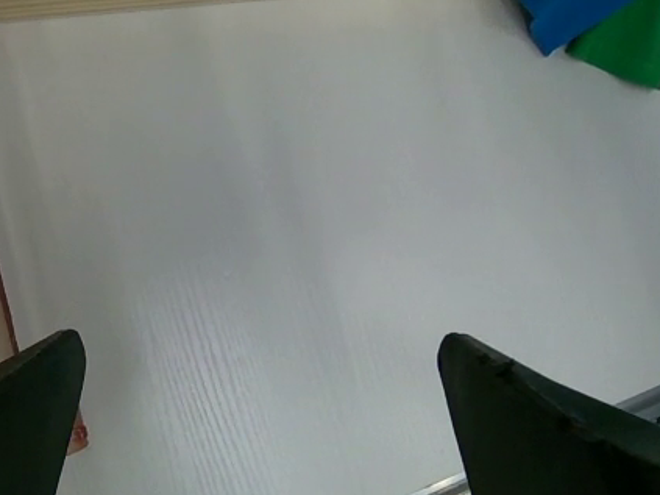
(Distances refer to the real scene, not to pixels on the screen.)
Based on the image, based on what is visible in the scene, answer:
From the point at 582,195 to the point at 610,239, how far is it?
41mm

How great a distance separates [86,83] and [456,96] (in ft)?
0.829

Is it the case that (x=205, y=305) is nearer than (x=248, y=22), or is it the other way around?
(x=205, y=305)

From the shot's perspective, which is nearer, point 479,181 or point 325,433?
point 325,433

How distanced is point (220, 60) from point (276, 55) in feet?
0.124

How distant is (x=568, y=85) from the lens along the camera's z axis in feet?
1.619

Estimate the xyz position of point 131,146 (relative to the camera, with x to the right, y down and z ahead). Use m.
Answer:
(-0.115, -0.059, 0.343)

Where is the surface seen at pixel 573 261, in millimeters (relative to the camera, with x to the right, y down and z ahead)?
(180, 11, 469)

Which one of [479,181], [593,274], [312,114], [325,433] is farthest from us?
[593,274]

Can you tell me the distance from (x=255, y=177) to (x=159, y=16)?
0.112 m

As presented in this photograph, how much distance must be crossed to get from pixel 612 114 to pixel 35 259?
44.4 centimetres

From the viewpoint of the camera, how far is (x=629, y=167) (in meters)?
0.508

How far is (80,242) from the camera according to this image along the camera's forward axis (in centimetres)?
32.3

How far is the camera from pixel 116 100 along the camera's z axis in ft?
1.126

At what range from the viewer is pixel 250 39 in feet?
1.262

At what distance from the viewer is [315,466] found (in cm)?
36.2

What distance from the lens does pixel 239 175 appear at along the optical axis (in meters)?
0.368

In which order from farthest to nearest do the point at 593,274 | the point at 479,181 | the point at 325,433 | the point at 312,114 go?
the point at 593,274 > the point at 479,181 > the point at 312,114 > the point at 325,433

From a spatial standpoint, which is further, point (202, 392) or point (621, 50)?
point (621, 50)

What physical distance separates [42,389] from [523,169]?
40.9 cm

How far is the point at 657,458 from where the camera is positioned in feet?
0.244

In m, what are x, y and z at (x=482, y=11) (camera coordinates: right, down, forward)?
(0.112, -0.175, 0.468)

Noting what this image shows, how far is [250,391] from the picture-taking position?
13.85 inches
